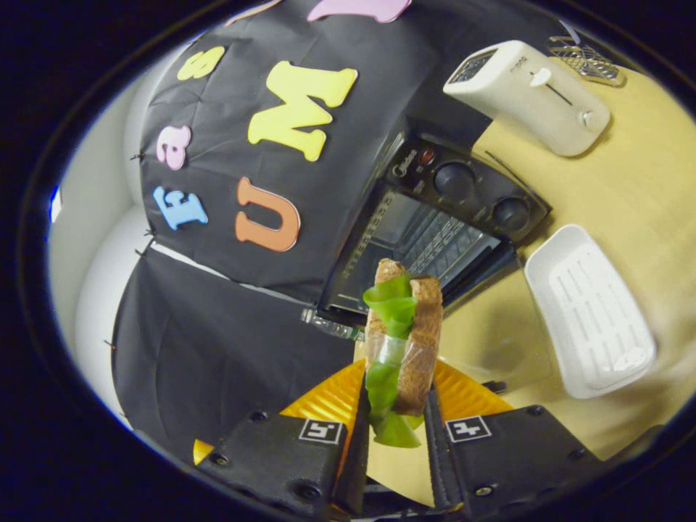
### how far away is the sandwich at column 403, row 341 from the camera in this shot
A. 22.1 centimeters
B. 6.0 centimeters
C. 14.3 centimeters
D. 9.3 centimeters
D.

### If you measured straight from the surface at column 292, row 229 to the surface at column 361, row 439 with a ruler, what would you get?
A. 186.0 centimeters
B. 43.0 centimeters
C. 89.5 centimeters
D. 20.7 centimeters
C.

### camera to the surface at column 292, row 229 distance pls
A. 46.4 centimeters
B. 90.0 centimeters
B.

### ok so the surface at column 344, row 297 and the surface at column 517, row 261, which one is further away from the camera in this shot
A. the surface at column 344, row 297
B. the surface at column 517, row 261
A.

